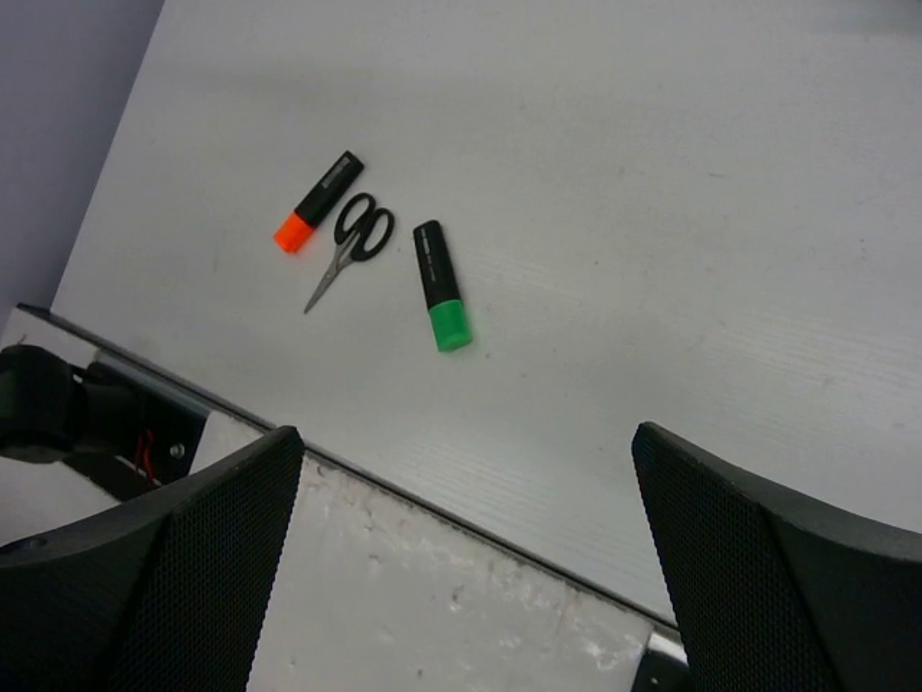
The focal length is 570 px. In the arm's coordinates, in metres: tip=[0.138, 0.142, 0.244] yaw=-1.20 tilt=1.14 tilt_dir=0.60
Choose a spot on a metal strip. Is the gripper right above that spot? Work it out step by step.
Metal strip: pixel (484, 535)
Going straight down, the gripper lands at: (639, 453)
Error right in the image ≈ -0.106 m
Error up in the image ≈ -0.053 m
Image right, in the arm's axes = (cos(yaw), sin(yaw)) = (cos(-1.20), sin(-1.20)) = (0.362, -0.932)
Image up, in the arm's axes = (-sin(yaw), cos(yaw)) = (0.932, 0.362)
Move = error right * image right + error up * image up = -0.106 * (0.362, -0.932) + (-0.053) * (0.932, 0.362) = (-0.088, 0.080) m
New position = tip + move = (0.138, 0.142) + (-0.088, 0.080) = (0.050, 0.222) m
Distance to move = sqrt((-0.088)^2 + 0.080^2) = 0.119 m
Lined up (within 0.02 m)? 0.119 >= 0.02, so no
